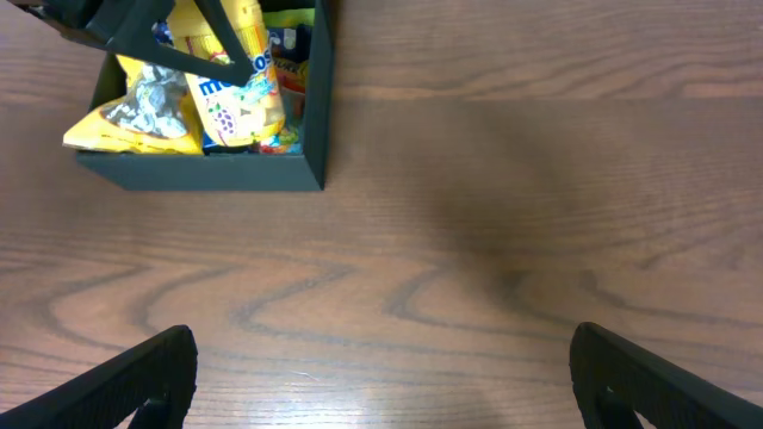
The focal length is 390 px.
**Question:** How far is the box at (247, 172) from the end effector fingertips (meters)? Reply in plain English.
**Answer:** The straight-line distance between the gripper tips and the box at (247, 172) is 0.279 m.

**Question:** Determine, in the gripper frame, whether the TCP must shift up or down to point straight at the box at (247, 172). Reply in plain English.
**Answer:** In the gripper's frame, pointing straight at the box at (247, 172) requires the gripper to move down.

